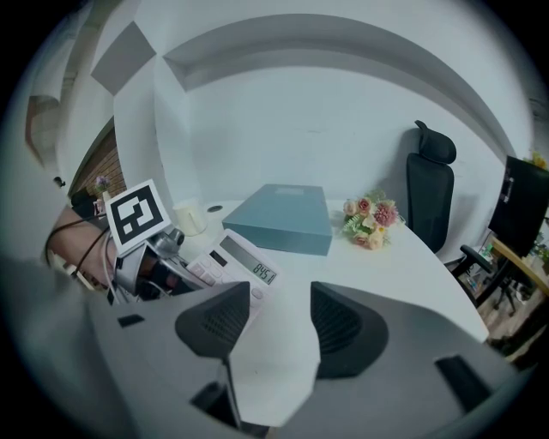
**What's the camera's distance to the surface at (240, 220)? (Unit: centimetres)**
29.0cm

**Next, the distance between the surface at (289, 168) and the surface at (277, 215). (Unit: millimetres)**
333mm

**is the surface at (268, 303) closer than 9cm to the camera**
No

